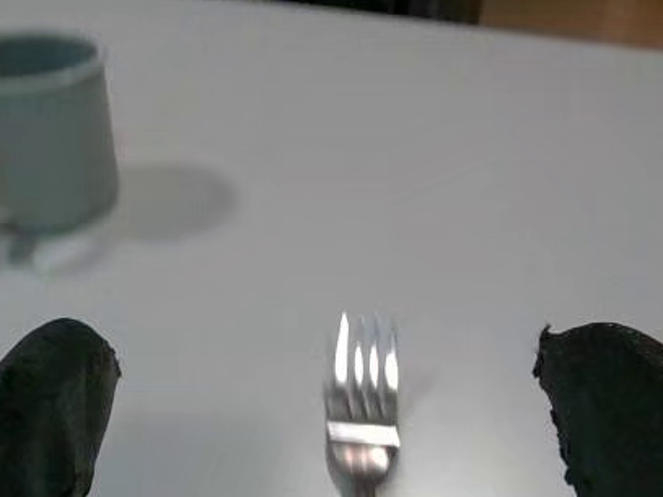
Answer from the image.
I'd like the distance from the camera to the fork @ [359, 463].
=> Around 22.7 centimeters.
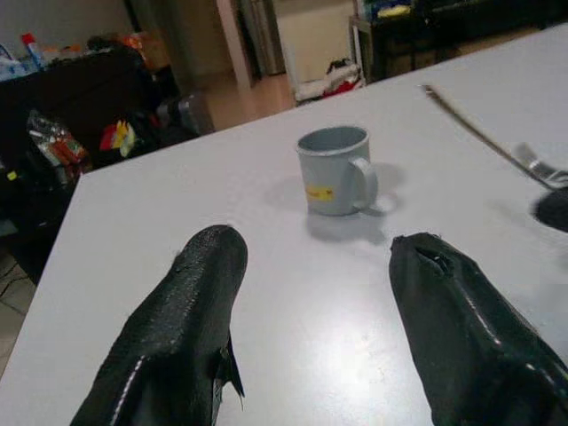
I'd like the distance from the camera to the small grey metal mug @ [336, 169].
=> Around 36.6 centimeters.
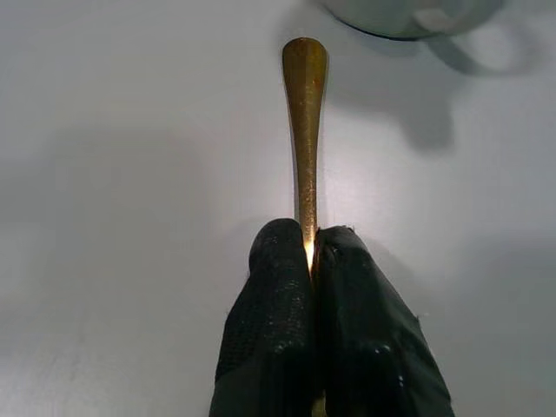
I'd like the distance from the camera to the gold utensil handle @ [304, 114].
=> Around 12.5 centimeters.
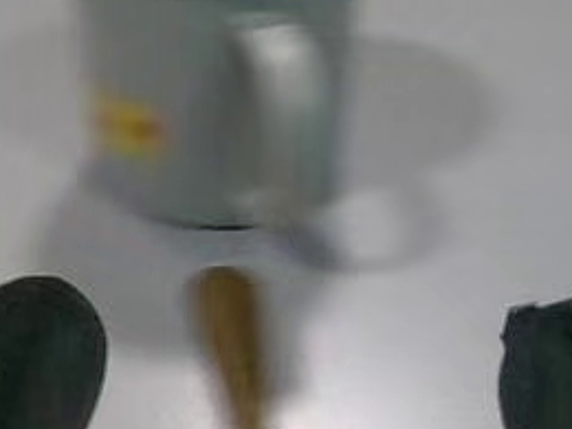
I'd like the distance from the camera to the spot at pixel [533, 410].
=> Around 9.7 centimeters.
